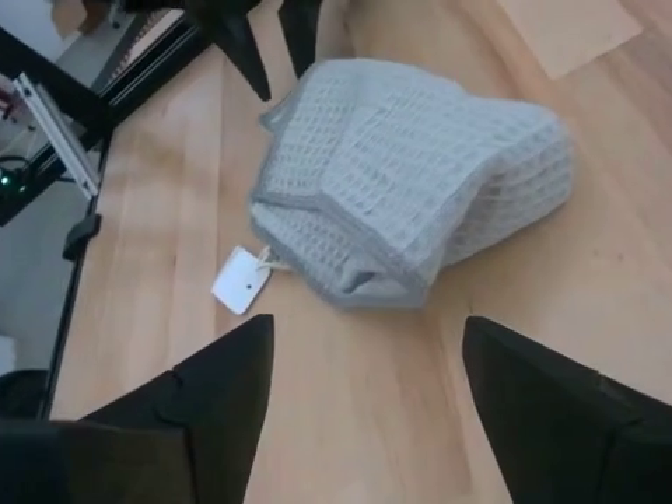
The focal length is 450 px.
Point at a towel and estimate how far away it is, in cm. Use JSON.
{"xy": [409, 167], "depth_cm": 17.7}
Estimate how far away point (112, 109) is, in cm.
55.0
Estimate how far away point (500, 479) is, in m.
0.16
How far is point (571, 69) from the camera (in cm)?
21.9
